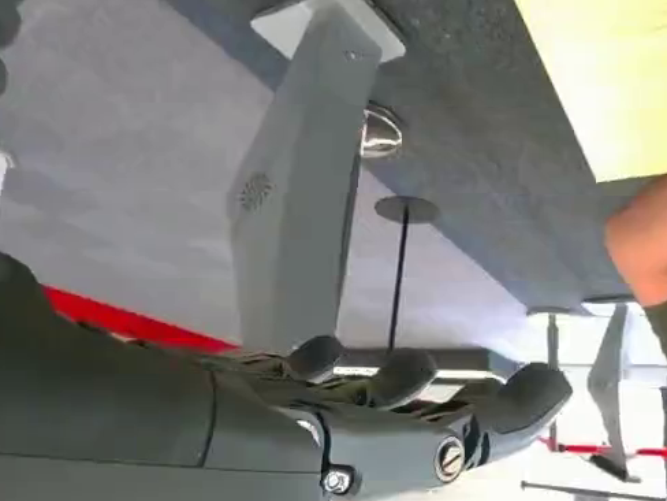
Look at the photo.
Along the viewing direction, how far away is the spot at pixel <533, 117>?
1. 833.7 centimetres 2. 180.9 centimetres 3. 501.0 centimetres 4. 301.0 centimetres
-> 2.
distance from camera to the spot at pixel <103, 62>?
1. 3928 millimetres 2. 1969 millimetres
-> 2.
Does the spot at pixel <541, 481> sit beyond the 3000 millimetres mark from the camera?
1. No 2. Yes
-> 2.
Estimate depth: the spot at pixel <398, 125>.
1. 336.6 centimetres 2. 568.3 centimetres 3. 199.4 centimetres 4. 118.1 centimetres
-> 3.
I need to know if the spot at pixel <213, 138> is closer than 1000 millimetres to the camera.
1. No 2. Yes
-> 1.
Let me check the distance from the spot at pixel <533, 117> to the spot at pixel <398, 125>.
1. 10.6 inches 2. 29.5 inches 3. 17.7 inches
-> 3.
